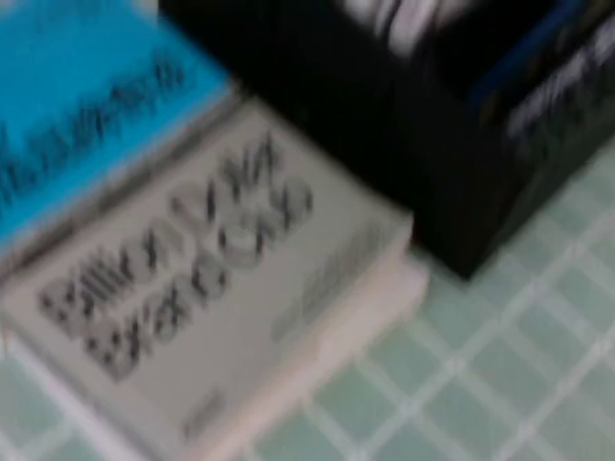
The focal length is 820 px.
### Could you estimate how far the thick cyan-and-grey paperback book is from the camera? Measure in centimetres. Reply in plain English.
From where the picture was taken, the thick cyan-and-grey paperback book is about 35.5 cm away.

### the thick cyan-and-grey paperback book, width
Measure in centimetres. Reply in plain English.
The estimated width of the thick cyan-and-grey paperback book is 11.1 cm.

